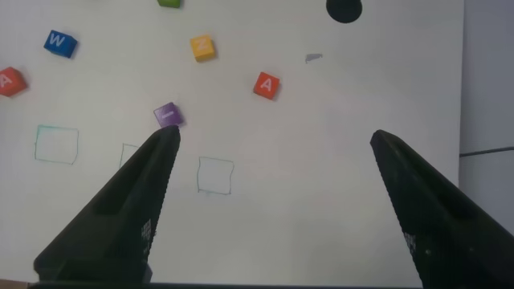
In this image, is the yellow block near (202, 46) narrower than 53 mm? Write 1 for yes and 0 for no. 1
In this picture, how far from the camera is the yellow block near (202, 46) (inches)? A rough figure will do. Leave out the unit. 15
